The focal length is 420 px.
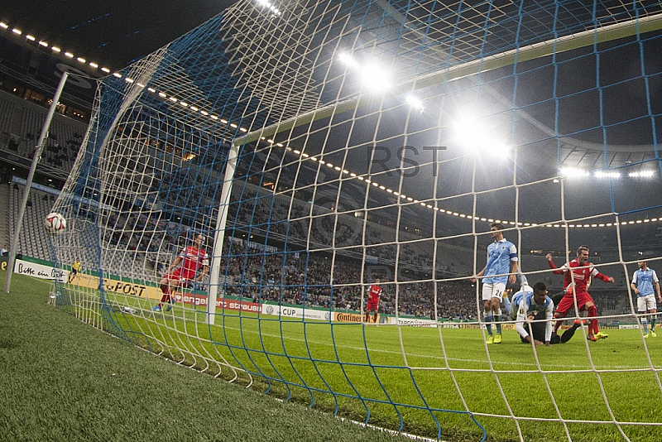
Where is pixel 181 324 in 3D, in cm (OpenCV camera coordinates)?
(-165, 113, 466)

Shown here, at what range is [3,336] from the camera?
3.01 meters

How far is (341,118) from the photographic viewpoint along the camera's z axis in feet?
37.3

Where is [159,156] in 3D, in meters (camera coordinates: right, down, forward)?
(-2.06, -0.78, 5.09)

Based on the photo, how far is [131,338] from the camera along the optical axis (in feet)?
12.8

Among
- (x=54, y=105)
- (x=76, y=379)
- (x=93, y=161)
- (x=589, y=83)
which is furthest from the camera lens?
(x=589, y=83)

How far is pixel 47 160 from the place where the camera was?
21094mm

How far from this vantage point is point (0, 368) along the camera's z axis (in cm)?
215

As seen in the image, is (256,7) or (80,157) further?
(80,157)

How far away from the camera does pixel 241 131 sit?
5.05 m

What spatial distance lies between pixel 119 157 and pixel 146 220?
1.15 metres

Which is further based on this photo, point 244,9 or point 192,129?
point 192,129

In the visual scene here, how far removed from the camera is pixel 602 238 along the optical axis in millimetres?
22688

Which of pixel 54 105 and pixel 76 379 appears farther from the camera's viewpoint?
pixel 54 105

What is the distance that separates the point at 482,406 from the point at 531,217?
24.8 metres

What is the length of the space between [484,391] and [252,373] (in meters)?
1.42

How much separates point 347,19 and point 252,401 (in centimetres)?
287

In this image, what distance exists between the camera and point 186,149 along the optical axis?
520cm

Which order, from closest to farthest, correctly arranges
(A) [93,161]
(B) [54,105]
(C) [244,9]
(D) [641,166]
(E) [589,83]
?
(C) [244,9] < (A) [93,161] < (B) [54,105] < (E) [589,83] < (D) [641,166]

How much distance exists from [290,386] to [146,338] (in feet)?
7.00

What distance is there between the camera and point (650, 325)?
8352 mm

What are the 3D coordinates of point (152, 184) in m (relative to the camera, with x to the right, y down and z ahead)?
(-2.08, -0.42, 4.93)

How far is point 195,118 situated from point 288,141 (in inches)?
113
